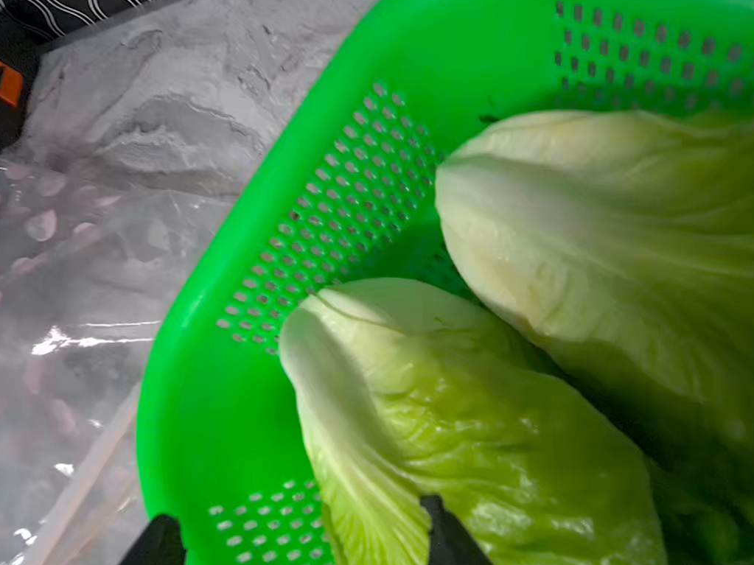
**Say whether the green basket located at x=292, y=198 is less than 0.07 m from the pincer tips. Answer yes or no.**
no

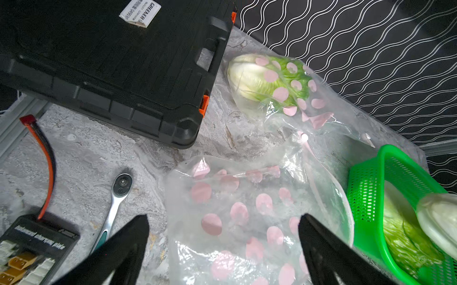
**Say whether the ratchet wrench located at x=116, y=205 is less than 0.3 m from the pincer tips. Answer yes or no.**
yes

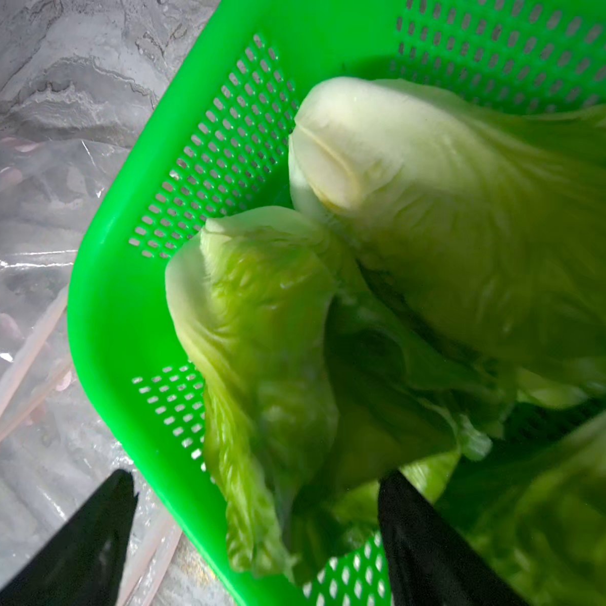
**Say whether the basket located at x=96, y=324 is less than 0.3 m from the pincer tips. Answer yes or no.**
yes

